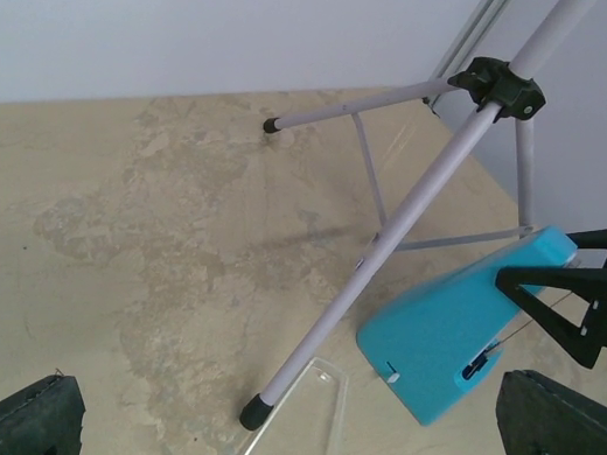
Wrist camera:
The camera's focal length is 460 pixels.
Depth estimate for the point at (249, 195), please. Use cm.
It's 52.6 cm away.
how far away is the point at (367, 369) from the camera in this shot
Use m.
It's about 0.438 m away.
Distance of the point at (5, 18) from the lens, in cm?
41.7 cm from the camera.
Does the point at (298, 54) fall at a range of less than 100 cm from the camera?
yes
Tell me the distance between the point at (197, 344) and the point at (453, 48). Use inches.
It comes to 27.4 in.
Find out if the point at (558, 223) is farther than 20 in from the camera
yes
